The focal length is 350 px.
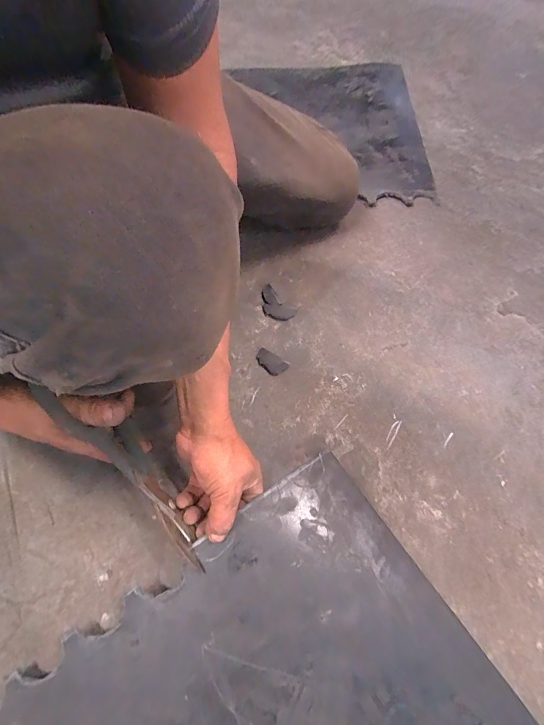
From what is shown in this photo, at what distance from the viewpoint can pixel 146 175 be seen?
0.433 ft

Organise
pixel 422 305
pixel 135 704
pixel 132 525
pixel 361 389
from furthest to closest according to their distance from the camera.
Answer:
pixel 422 305
pixel 361 389
pixel 132 525
pixel 135 704

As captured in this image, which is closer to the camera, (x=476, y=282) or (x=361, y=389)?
(x=361, y=389)

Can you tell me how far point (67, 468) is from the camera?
0.450 m

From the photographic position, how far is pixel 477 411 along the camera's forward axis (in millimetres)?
471

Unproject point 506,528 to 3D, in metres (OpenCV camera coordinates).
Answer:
(0.273, 0.193, 0.405)

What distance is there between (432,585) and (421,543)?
0.041 meters

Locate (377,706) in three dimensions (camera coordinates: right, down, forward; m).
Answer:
(0.098, 0.318, 0.323)

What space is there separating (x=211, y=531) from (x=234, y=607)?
2.99 inches

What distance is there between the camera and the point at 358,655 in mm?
340

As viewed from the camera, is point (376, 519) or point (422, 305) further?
point (422, 305)

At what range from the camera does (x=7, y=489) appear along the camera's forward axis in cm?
43.9

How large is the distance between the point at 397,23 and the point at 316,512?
4.101 feet

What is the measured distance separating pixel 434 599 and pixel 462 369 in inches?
11.47

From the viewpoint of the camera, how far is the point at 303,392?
48.6 centimetres

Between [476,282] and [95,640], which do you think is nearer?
[95,640]

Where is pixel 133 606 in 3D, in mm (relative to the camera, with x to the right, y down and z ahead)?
(-141, 249, 355)

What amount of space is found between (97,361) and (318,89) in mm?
945

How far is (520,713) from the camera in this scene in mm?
332

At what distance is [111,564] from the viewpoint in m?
0.402

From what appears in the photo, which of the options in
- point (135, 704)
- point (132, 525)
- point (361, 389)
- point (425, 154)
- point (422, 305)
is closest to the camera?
point (135, 704)

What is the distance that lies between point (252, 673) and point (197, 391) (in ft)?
0.887

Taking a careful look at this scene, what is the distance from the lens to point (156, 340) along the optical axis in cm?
15.7
